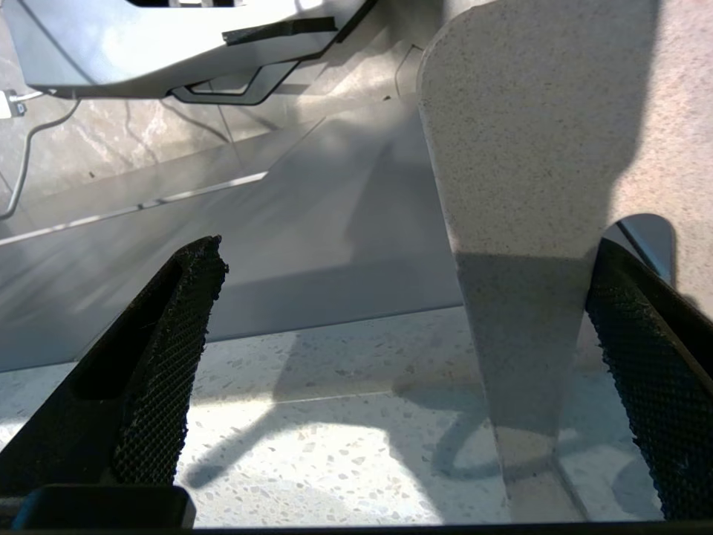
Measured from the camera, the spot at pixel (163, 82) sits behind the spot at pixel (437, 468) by 56 centimeters.
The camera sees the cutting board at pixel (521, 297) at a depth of 11 centimeters.
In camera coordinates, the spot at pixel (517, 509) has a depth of 16 centimeters.
